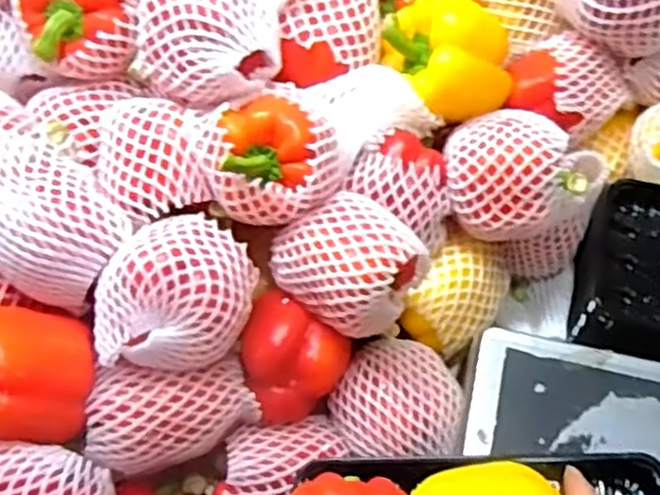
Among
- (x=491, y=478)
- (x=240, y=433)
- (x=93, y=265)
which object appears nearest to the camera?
(x=491, y=478)

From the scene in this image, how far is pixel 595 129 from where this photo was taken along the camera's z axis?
635mm

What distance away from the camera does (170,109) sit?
1.735 ft

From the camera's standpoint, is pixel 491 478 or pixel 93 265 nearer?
pixel 491 478

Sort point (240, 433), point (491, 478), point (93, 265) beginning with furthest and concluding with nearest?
point (240, 433), point (93, 265), point (491, 478)

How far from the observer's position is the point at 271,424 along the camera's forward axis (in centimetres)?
52.9

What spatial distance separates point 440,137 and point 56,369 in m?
0.338

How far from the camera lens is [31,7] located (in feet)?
1.858

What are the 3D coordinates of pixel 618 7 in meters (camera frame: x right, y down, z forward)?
(0.222, -0.184, 0.563)

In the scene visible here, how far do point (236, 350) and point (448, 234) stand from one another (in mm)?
193

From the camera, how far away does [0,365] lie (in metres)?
0.462

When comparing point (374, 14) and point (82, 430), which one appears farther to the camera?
point (374, 14)

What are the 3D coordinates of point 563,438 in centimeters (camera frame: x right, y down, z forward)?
(16.5, 13.5, 50.3)

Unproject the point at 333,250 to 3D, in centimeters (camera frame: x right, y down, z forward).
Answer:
(0.2, 0.2, 48.6)

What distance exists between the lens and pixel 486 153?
0.533 meters

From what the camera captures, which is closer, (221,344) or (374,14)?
(221,344)

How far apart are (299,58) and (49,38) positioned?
181 millimetres

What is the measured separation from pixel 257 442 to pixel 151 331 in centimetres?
11.6

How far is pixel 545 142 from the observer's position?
53.0 centimetres

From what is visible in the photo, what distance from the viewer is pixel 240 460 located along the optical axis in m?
0.509

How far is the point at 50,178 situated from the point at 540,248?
1.282 ft

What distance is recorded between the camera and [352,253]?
482mm

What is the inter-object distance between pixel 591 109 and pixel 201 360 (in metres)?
0.379
